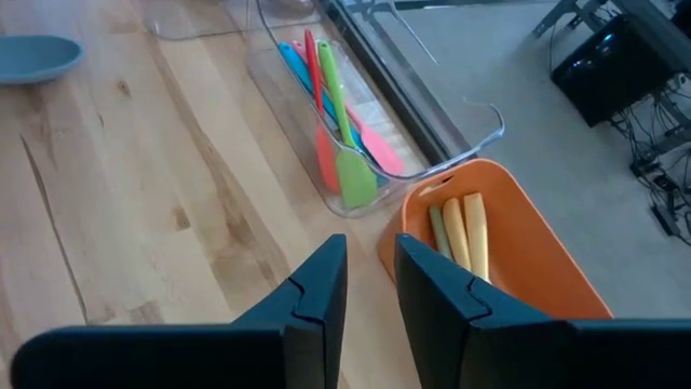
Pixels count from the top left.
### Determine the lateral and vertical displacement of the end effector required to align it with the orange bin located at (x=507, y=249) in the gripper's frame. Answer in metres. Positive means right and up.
(0.161, -0.128)

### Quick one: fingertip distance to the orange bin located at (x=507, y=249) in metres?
0.305

